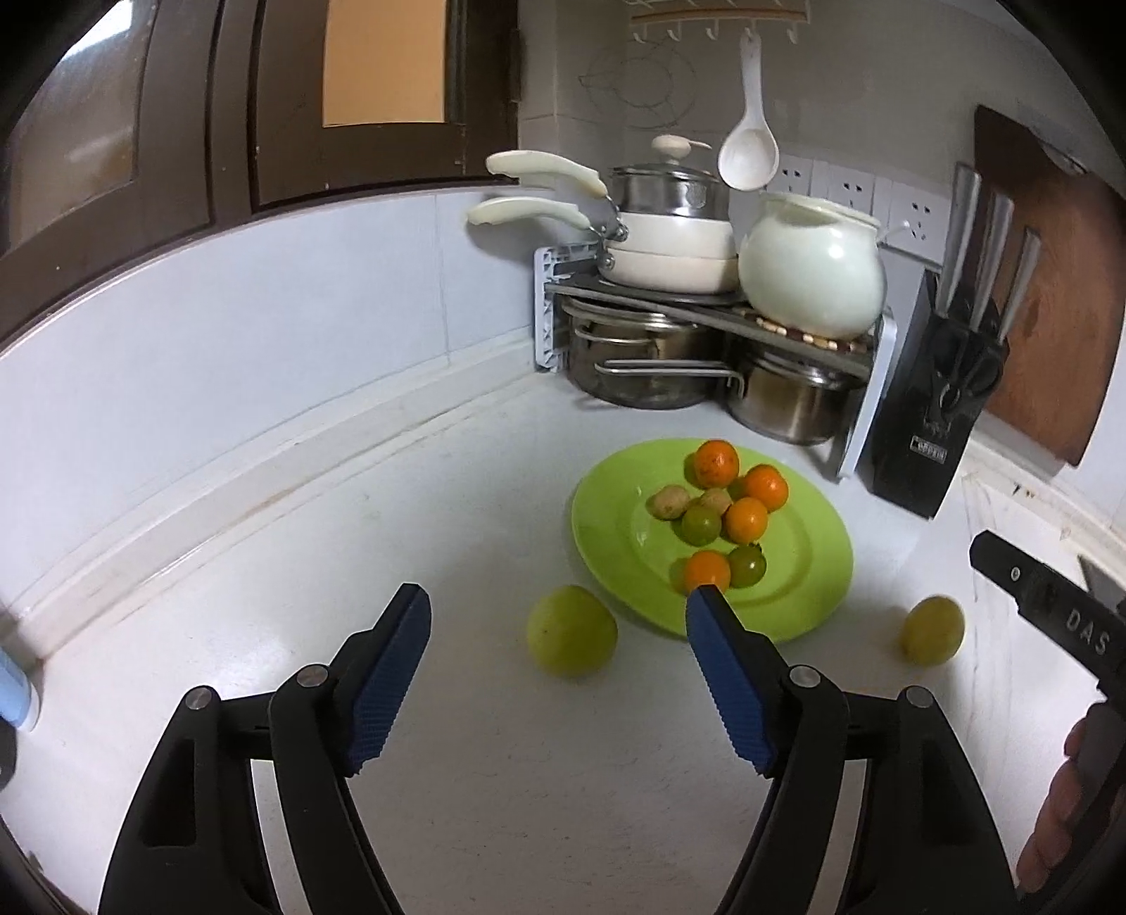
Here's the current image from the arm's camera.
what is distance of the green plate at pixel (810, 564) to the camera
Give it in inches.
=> About 10.8 in from the camera.
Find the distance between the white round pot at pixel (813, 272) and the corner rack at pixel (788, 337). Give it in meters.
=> It's about 0.067 m.
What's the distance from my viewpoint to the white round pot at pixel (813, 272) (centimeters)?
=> It's roughly 28.9 cm from the lens.
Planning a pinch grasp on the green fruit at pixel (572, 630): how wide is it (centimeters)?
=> The green fruit at pixel (572, 630): about 4.7 cm.
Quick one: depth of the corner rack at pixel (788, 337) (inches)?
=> Roughly 13.3 in.
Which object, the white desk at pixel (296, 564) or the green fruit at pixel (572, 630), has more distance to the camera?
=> I think the white desk.
